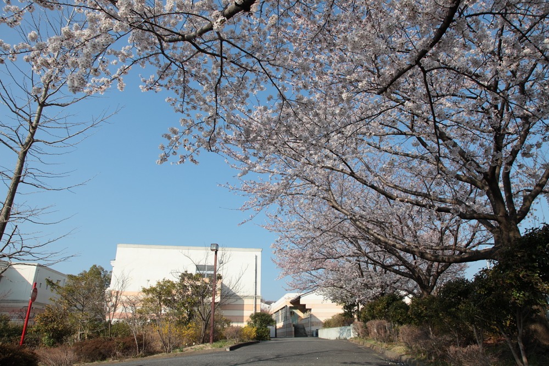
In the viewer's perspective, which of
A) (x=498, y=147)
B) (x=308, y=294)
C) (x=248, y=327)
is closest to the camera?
(x=498, y=147)

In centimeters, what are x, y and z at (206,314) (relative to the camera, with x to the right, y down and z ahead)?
(-300, 583, 1537)

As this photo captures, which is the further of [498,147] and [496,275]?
[498,147]

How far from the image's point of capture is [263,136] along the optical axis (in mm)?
6320

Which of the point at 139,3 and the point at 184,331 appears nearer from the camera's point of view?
the point at 139,3

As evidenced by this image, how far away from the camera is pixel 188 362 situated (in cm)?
852

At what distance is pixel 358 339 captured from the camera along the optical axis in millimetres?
16422

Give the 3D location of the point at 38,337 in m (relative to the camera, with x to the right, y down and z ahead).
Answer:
(-10.35, 6.80, 15.26)

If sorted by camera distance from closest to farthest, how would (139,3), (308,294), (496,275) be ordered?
(139,3)
(496,275)
(308,294)

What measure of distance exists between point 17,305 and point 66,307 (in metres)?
15.5

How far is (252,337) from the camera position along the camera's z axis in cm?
1889

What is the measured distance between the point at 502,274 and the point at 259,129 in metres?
4.33

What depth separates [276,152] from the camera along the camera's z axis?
8102 mm

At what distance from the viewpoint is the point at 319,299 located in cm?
3466

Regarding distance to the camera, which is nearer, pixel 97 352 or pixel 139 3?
pixel 139 3

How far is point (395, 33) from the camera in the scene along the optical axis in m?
5.78

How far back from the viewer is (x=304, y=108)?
541 cm

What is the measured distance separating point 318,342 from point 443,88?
16.0 meters

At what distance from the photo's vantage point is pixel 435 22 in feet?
13.9

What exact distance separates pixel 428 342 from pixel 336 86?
5.60 metres

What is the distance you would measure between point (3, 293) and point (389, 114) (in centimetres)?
3077

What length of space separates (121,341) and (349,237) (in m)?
8.74

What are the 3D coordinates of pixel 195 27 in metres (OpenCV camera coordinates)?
(-1.04, -2.04, 4.57)
